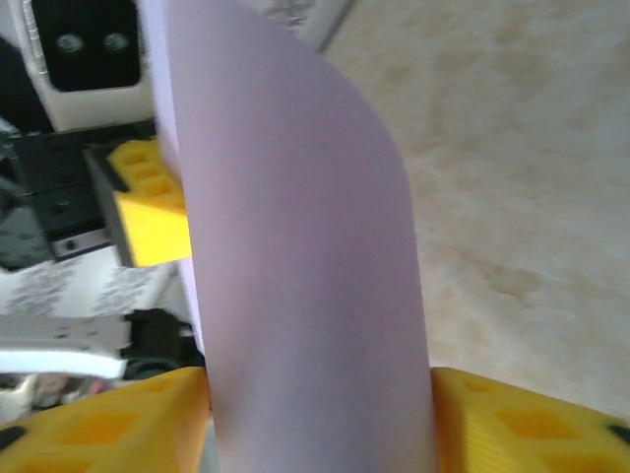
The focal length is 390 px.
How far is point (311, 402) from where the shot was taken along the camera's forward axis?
7.6cm

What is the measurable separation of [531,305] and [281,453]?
285 mm

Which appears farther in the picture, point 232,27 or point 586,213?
point 586,213

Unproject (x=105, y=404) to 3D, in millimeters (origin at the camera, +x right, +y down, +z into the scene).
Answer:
(-39, 31, 72)

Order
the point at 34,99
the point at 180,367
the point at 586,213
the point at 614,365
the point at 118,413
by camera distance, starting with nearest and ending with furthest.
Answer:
the point at 118,413, the point at 34,99, the point at 614,365, the point at 586,213, the point at 180,367

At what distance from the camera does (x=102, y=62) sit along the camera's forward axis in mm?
170

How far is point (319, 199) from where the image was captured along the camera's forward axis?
0.250 feet

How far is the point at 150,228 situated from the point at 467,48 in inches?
17.25

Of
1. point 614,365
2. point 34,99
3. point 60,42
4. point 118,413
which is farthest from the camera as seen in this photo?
point 614,365

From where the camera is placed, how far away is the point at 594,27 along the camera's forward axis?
1.134 ft

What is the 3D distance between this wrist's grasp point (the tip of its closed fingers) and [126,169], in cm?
12.5

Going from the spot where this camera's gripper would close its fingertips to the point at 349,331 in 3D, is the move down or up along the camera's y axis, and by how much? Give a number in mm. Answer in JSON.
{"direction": "up", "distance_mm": 17}

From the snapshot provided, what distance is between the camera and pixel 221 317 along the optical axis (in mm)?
79

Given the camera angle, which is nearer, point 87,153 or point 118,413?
point 118,413

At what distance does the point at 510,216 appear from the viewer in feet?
1.112

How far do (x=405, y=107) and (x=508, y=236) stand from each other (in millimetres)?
230

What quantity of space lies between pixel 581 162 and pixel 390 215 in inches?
12.27

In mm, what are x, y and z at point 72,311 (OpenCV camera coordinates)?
(-467, 137, 737)

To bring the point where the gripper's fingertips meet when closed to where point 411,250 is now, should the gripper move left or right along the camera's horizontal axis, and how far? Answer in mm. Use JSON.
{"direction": "right", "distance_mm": 21}

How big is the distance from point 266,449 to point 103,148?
15.1cm

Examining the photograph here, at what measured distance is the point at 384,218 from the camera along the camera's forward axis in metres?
0.080

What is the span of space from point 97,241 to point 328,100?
17.9 cm

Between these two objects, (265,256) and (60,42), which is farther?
(60,42)

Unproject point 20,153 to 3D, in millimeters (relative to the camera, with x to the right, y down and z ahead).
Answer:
(-129, -38, 168)

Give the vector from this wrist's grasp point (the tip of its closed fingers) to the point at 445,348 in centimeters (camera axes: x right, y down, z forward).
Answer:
(11.4, 5.9, 24.5)

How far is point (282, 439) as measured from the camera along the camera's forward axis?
77 millimetres

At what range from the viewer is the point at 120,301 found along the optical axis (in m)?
0.779
